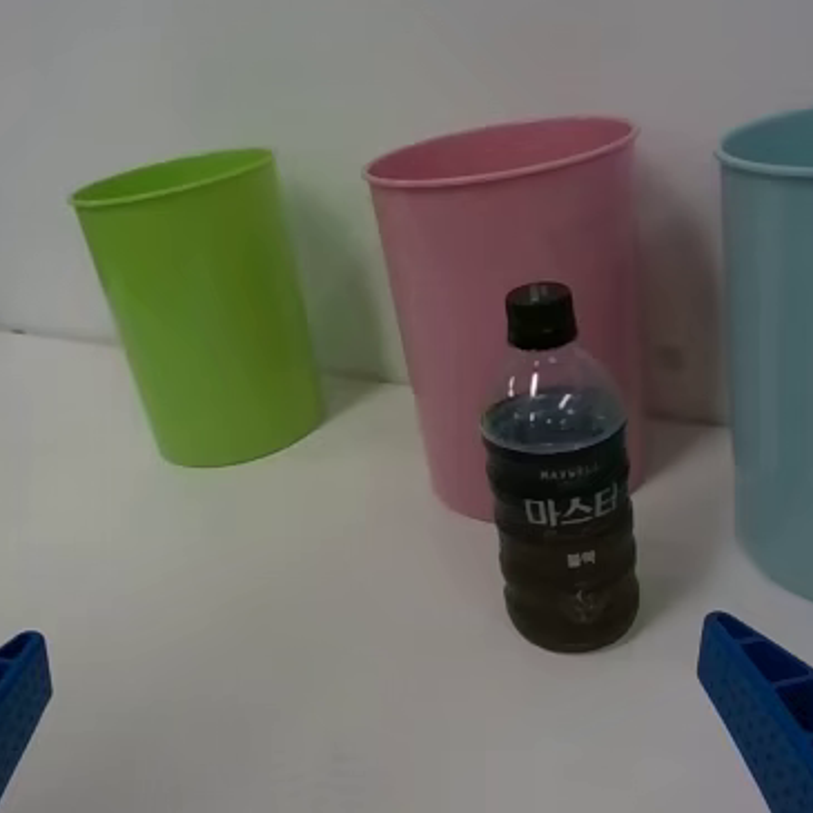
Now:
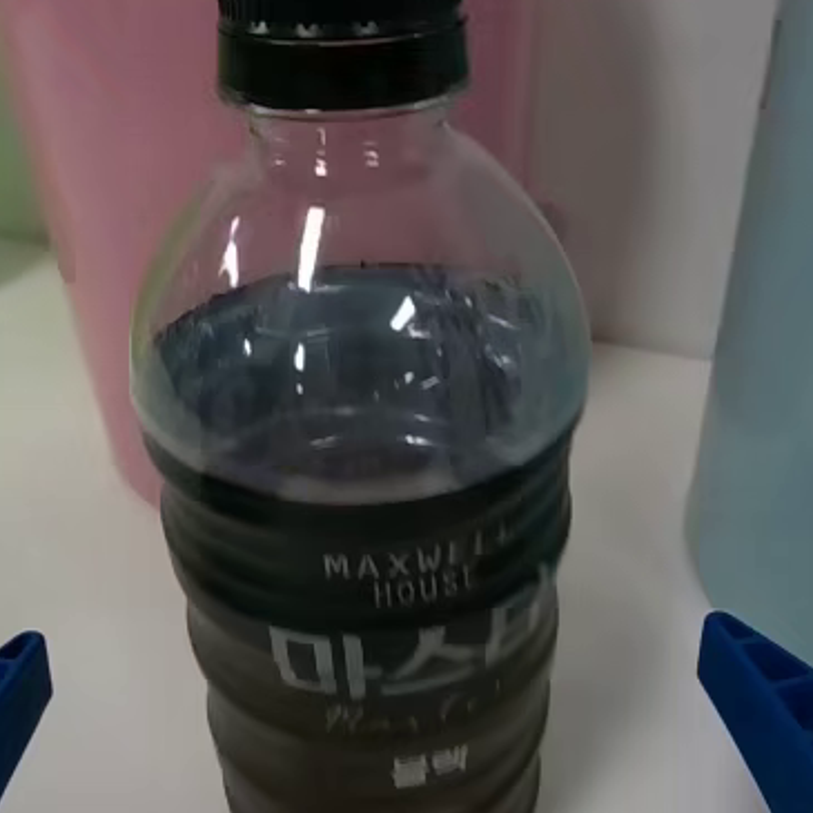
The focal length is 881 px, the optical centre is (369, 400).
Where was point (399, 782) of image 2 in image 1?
[570, 565]
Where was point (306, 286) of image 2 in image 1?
[533, 395]
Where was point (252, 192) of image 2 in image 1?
[517, 370]
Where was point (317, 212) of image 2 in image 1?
[535, 375]
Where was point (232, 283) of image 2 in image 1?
[510, 395]
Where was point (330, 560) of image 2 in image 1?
[542, 473]
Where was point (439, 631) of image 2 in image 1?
[578, 499]
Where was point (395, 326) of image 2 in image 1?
[560, 406]
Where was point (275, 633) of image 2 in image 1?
[526, 501]
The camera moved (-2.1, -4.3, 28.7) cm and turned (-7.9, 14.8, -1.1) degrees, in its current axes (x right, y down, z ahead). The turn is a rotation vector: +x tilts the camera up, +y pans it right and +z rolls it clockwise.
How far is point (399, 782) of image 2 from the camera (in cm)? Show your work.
Same point in image 1: (570, 565)
Lens distortion: small
Without the rotation = (570, 565) rotated by (7.9, -14.8, 1.1) degrees = (335, 440)
Parallax in y = 440 - 782 = -342 px
Pixels from centre = 440 - 400 = 40 px
Depth = (focal length × move down - pixels from centre × move ahead) / parallax = (881 × (-4.3) - 40 × 28.7) / (-342) = (-3788.3 - 1148) / (-342) = -4936.3 / (-342) = 14.4 cm
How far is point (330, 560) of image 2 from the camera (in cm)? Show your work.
Same point in image 1: (542, 473)
Lens distortion: small
Without the rotation = (542, 473) rotated by (7.9, -14.8, 1.1) degrees = (311, 352)
Parallax in y = 352 - 560 = -208 px
Pixels from centre = 352 - 400 = -48 px
Depth = (focal length × move down - pixels from centre × move ahead) / parallax = (881 × (-4.3) - (-48) × 28.7) / (-208) = (-3788.3 - (-1377.6)) / (-208) = -2410.7 / (-208) = 11.6 cm
